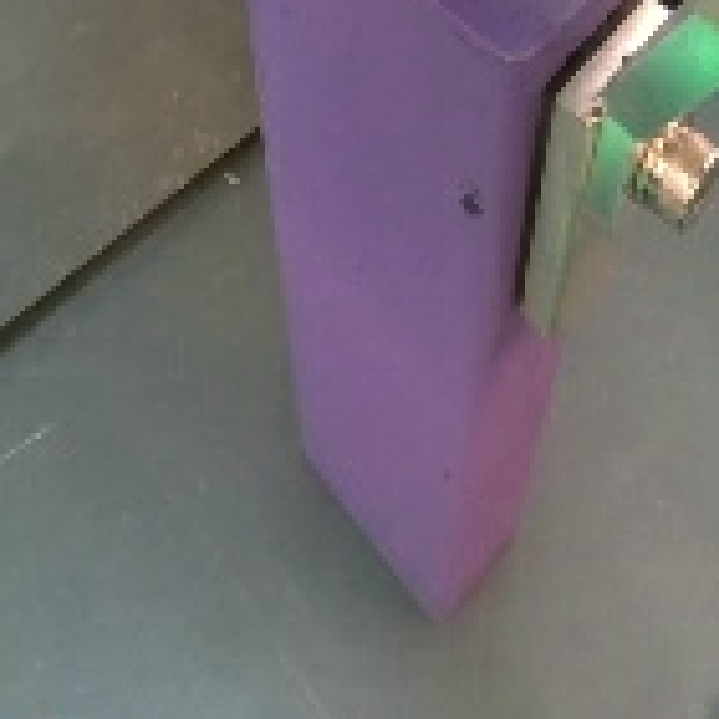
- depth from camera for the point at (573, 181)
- Roughly 11.0 centimetres.
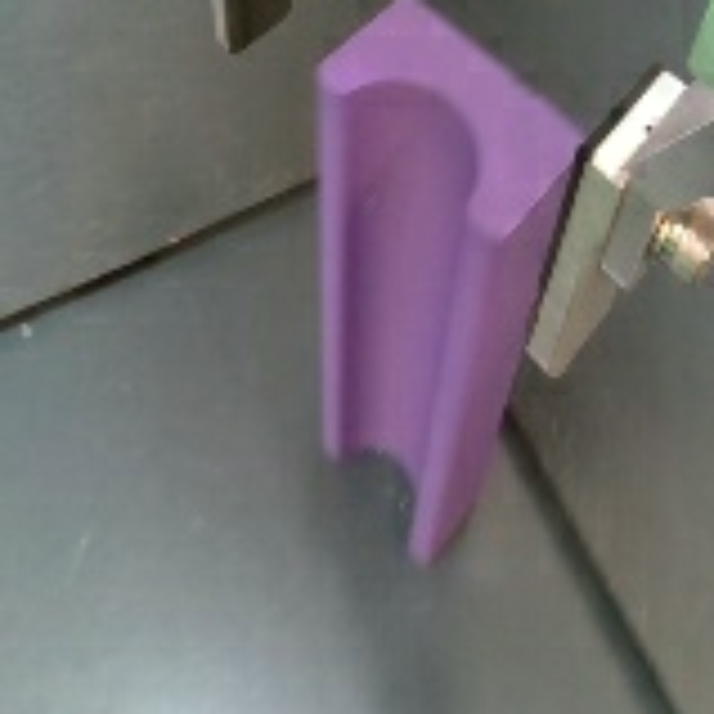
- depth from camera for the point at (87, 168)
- Roughly 30.9 centimetres.
